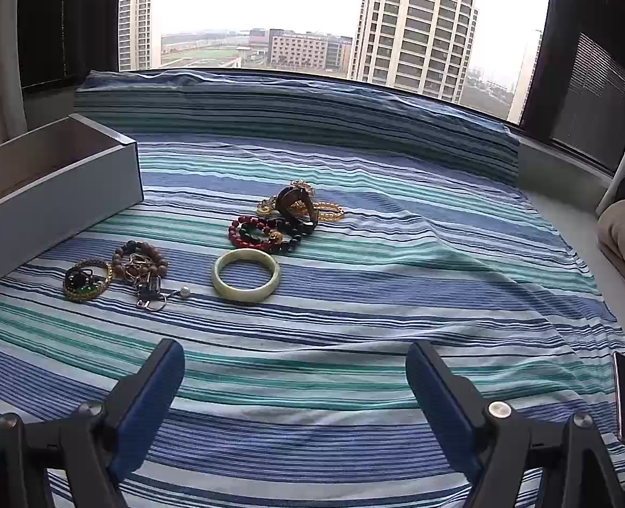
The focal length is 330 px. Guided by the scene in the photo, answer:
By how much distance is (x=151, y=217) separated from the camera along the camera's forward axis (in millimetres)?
422

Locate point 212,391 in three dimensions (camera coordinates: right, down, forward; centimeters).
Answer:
(-8.3, 11.6, 24.8)

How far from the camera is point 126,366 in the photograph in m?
0.247

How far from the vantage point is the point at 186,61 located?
0.746m

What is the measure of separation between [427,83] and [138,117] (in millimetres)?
768

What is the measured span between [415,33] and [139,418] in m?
0.948

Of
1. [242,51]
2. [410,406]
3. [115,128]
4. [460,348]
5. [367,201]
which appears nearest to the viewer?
[410,406]

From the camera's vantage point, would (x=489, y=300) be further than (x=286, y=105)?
No

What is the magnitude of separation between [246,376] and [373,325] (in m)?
0.140

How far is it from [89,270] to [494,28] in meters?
1.079

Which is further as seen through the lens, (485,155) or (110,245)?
(485,155)

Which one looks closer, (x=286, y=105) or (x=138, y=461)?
(x=138, y=461)

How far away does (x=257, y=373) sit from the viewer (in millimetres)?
269

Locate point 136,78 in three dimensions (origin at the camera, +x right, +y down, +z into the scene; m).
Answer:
(-0.445, -0.451, 0.654)

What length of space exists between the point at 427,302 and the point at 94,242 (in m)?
0.432

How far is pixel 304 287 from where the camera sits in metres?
0.361

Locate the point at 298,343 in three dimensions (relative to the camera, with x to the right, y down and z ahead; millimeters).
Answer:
(-13, 85, 300)

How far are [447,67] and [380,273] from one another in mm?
712

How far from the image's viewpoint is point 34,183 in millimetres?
285

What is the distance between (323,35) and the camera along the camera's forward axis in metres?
0.714

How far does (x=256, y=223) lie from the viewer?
0.423m

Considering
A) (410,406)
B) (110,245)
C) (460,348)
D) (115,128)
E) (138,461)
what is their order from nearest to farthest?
(138,461) → (410,406) → (460,348) → (110,245) → (115,128)

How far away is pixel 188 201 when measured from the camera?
46.3 centimetres
